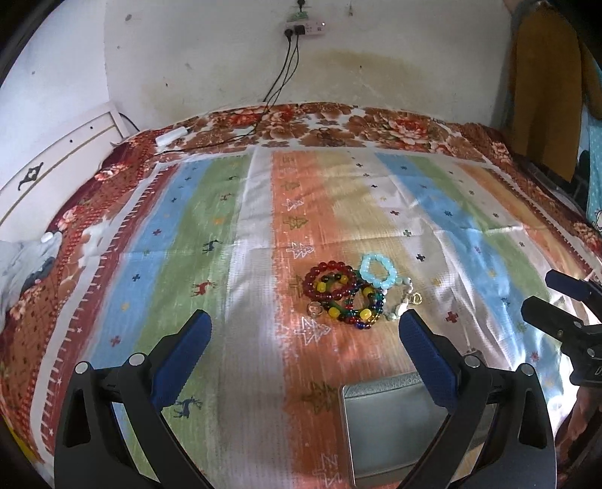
the surface at column 125, row 192 depth value	51 cm
distance camera to the surface at column 368, row 123	81 cm
further back: the surface at column 195, row 270 or the surface at column 210, row 357	The surface at column 195, row 270
the surface at column 156, row 180 or the surface at column 234, row 372 farther away	The surface at column 156, row 180
the surface at column 360, row 312 camera distance	27 cm
